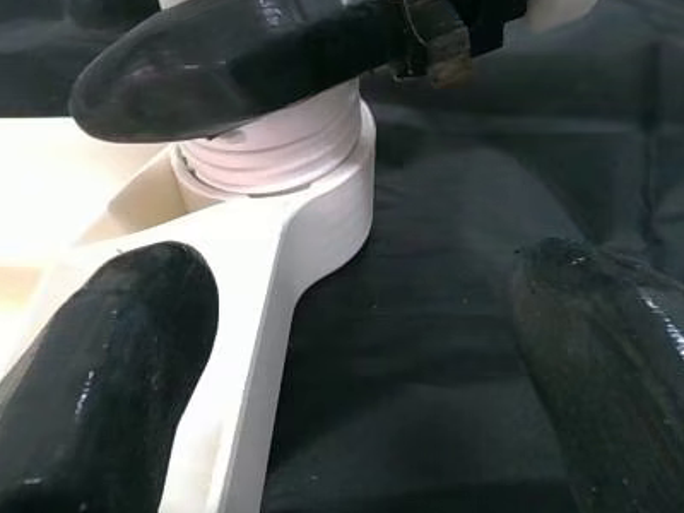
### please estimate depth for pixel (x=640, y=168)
around 0.223 meters

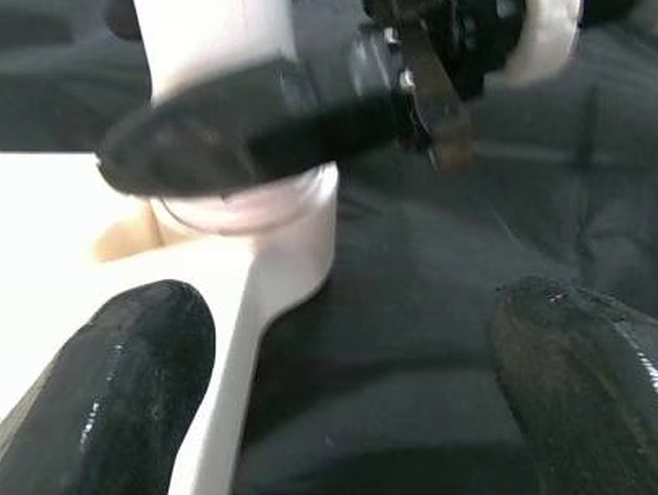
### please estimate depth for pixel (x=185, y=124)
around 0.139 meters

